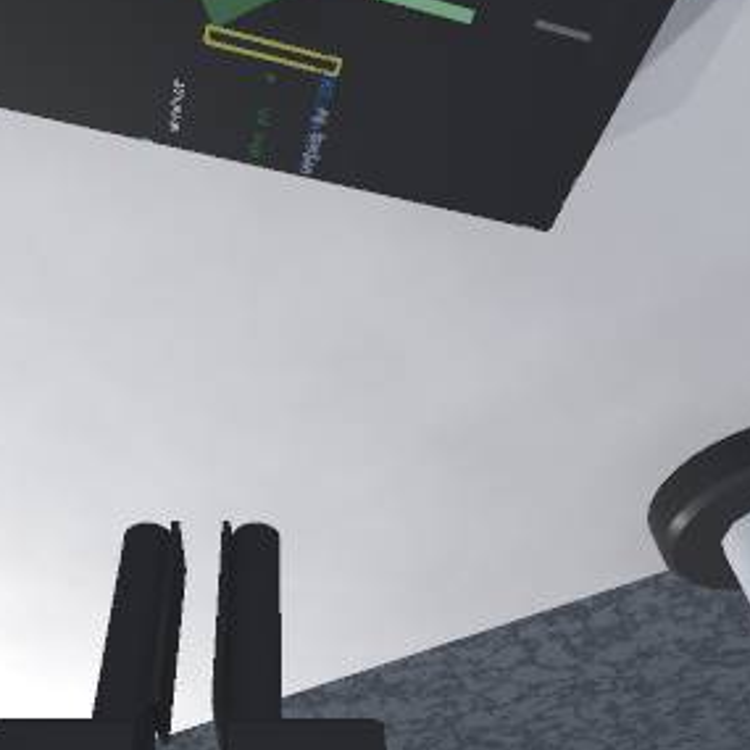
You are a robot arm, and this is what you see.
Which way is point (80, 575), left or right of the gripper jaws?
left
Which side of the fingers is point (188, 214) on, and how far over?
0.6 inches left
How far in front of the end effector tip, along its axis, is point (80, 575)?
5.5 inches
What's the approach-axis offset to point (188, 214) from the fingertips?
5.5 inches
